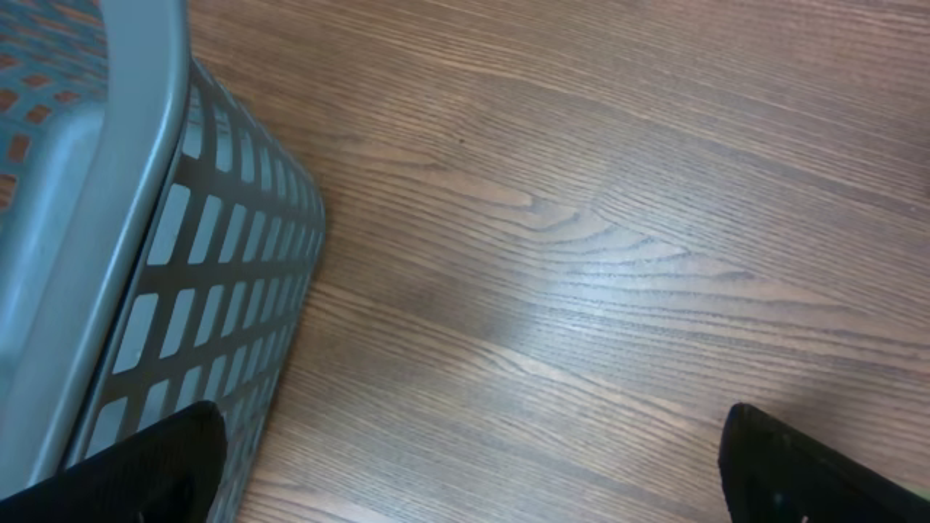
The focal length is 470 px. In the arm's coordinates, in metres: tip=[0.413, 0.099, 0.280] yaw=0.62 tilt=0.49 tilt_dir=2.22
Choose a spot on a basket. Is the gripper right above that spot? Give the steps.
Basket: pixel (163, 204)
Spot straight below the gripper: (471, 318)
Gap right in the picture ~ -0.090 m
Gap up in the picture ~ 0.052 m
Picture right, in the arm's axes = (cos(yaw), sin(yaw)) = (cos(0.62), sin(0.62)) = (0.814, 0.581)
Picture up, in the arm's axes = (-sin(yaw), cos(yaw)) = (-0.581, 0.814)
Move = gap right * picture right + gap up * picture up = -0.090 * (0.814, 0.581) + 0.052 * (-0.581, 0.814) = (-0.103, -0.010) m
Goal = tip + move = (0.413, 0.099) + (-0.103, -0.010) = (0.310, 0.089) m
Distance to move = sqrt((-0.103)**2 + (-0.010)**2) = 0.103 m
Lined up (within 0.02 m)? 0.103 >= 0.02, so no
